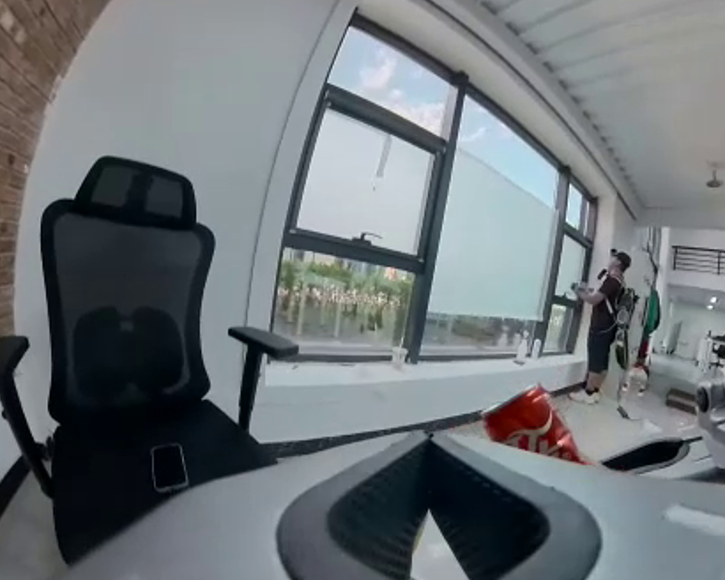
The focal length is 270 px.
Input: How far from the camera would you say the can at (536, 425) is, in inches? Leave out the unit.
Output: 5.4
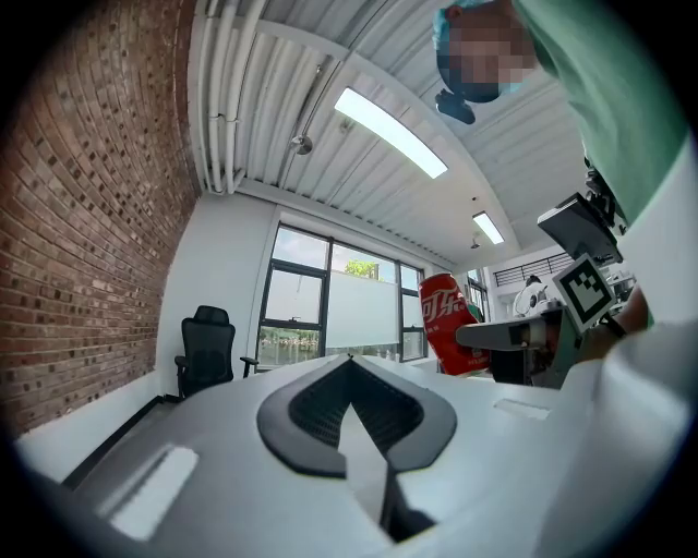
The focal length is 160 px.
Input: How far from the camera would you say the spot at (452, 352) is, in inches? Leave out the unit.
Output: 7.6
